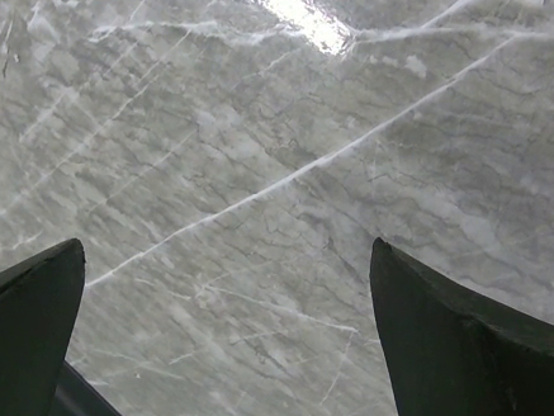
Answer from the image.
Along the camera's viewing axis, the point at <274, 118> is 219 millimeters out.
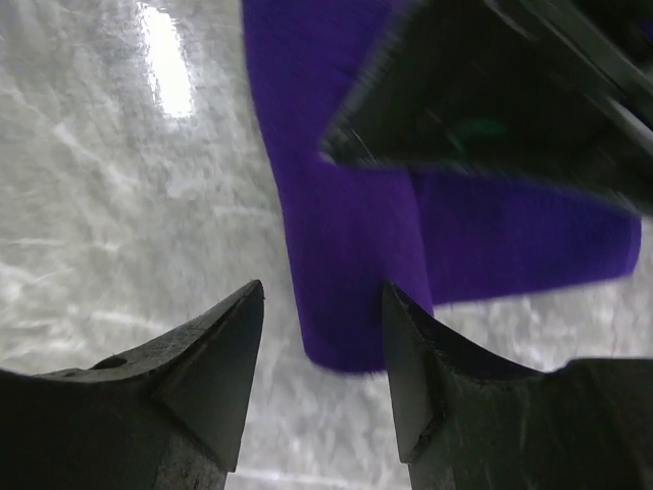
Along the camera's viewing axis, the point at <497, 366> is 73 millimeters out.
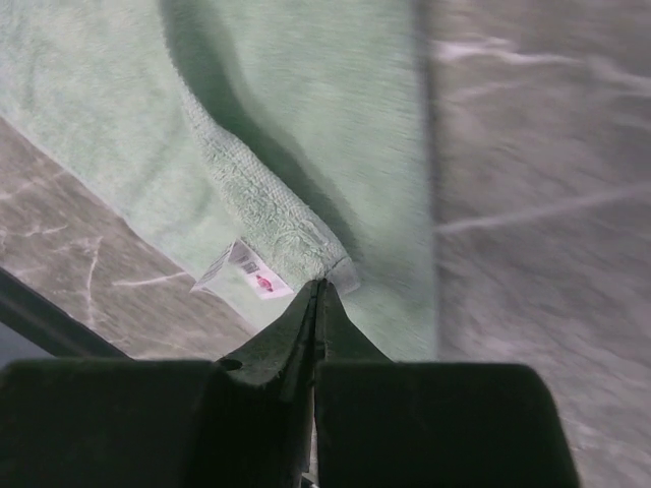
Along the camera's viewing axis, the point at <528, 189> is 128 millimeters out.
